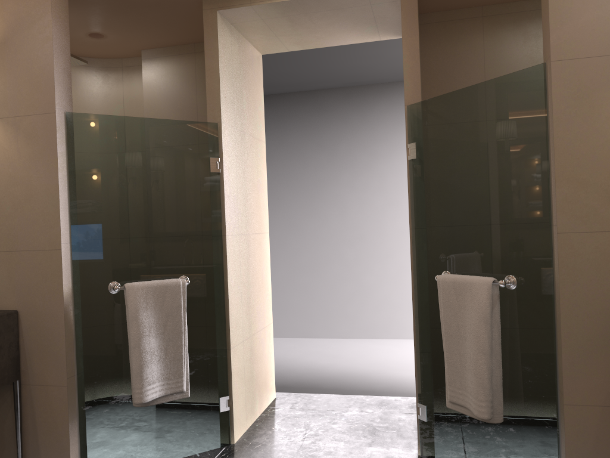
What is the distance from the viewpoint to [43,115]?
2.48 meters

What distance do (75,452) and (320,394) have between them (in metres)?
1.73

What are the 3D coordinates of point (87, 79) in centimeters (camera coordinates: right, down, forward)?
(-159, -110, 386)

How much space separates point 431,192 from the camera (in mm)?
5867

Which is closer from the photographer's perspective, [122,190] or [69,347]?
[69,347]

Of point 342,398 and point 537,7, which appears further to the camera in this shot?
point 342,398

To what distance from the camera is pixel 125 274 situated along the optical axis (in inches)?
230

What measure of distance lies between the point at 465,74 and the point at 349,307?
2969 mm

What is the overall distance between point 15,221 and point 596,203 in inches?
99.3

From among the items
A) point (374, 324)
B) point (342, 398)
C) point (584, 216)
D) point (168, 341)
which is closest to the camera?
point (584, 216)

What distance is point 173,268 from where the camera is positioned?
602cm

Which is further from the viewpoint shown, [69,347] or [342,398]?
[342,398]

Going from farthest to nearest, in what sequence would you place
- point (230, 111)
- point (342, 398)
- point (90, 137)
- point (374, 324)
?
point (90, 137), point (374, 324), point (342, 398), point (230, 111)

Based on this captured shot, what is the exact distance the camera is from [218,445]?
18.0 feet

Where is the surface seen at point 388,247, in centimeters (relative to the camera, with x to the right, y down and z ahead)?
(86, 19, 547)

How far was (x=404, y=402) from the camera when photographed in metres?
3.51

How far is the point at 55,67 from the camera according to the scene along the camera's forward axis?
248 cm

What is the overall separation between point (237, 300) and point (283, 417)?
855 millimetres

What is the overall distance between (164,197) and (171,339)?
369cm

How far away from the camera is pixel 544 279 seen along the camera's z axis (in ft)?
16.2

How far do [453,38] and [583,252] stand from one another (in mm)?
1822

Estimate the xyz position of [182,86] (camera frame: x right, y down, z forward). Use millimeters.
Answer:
(-854, -991, 3687)

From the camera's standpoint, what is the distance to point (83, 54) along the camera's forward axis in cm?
380
